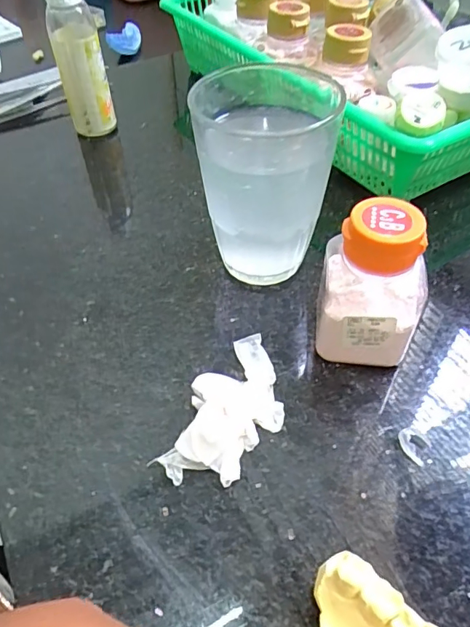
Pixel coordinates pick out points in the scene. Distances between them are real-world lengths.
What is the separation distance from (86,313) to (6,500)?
0.099 m

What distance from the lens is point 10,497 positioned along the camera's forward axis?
0.630ft

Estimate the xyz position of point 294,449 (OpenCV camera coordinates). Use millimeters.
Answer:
(25, 57, 202)

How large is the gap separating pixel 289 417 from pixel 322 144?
0.381 feet

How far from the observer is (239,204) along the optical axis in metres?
0.219

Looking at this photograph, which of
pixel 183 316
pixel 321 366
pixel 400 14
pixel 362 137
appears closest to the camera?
pixel 321 366

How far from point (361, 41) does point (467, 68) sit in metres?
0.070

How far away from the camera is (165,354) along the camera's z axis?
236mm

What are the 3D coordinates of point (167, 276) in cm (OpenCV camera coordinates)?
(-3.8, -2.1, 27.4)

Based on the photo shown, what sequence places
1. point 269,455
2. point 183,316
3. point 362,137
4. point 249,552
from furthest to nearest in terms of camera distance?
1. point 362,137
2. point 183,316
3. point 269,455
4. point 249,552

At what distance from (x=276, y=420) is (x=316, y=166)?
111mm

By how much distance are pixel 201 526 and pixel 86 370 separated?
0.093 metres

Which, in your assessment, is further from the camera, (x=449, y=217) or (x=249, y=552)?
(x=449, y=217)

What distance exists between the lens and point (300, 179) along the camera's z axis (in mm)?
209

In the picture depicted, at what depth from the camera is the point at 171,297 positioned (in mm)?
262

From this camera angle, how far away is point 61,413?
216 mm

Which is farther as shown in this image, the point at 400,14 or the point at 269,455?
the point at 400,14

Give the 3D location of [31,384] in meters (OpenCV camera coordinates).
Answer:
(-0.096, 0.033, 0.227)

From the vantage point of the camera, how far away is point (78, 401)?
22.0cm

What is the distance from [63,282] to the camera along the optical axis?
27.3 centimetres

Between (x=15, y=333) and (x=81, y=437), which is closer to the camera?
(x=81, y=437)

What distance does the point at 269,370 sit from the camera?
0.743 feet

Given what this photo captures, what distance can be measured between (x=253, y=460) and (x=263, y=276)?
0.337 ft
